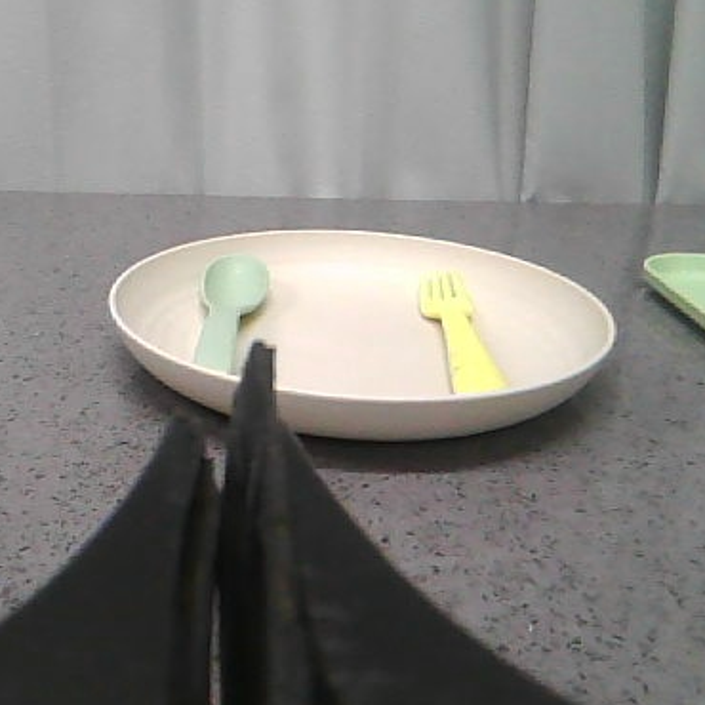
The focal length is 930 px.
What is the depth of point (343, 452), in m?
0.359
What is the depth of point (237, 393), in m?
0.131
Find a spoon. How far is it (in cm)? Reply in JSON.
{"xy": [233, 288], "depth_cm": 48.4}
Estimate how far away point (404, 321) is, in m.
0.483
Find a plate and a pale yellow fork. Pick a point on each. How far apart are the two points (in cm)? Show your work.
Plate: at (361, 364), depth ≈ 43.0 cm
Pale yellow fork: at (446, 302), depth ≈ 49.0 cm
Offset in the image plane ≈ 5.9 cm
Depth offset = 49.0 − 43.0 = 6.0 cm
Distance = √(offset in the image plane² + depth offset²) = √(5.9² + 6.0²) = 8.4 cm
